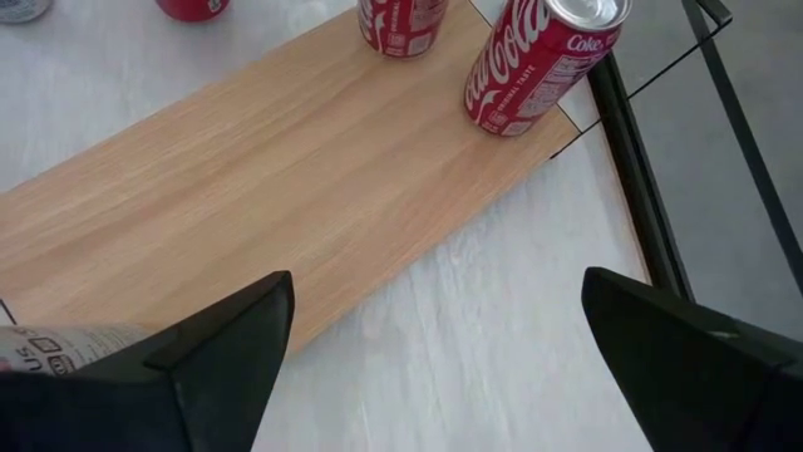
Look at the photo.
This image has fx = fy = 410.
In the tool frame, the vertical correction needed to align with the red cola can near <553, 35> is 8 cm up.
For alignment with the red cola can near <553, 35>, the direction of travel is right.
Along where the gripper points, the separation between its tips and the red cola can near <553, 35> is 15 cm.
